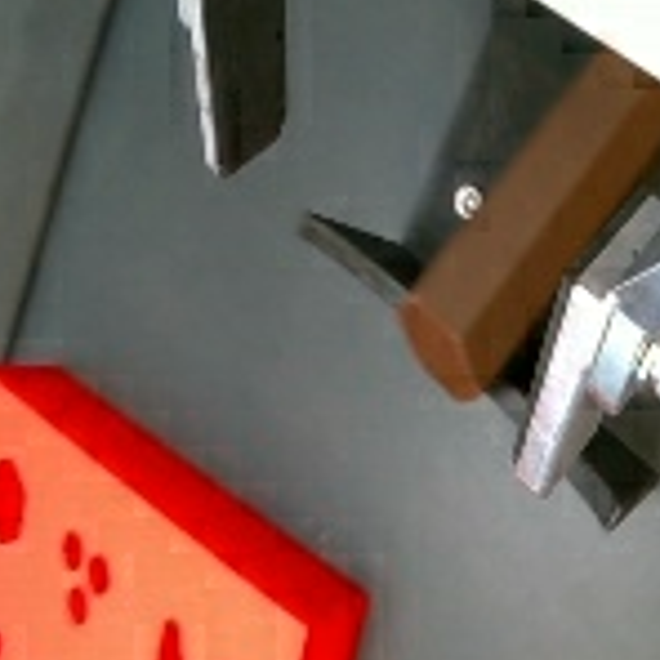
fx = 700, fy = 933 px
**Estimate the camera's range to point (x=243, y=461).**
The depth at point (x=243, y=461) is 0.340 m.

**What is the depth separation between point (x=479, y=113) and point (x=243, y=381), the farther of the two?**
How much farther point (x=243, y=381) is than point (x=479, y=113) from the camera: 0.067 m.

**Checking: how far is point (x=243, y=381) from point (x=162, y=439)?**
The distance separating point (x=243, y=381) and point (x=162, y=439) is roughly 0.059 m.

**farther from camera: point (x=162, y=439) or point (x=318, y=238)?**
In terms of distance to the camera, between point (x=162, y=439) and point (x=318, y=238) the larger belongs to point (x=162, y=439).

**How far does point (x=153, y=20) lie from the point of view of this shot?**
Judging by eye, point (x=153, y=20) is 0.380 m from the camera.

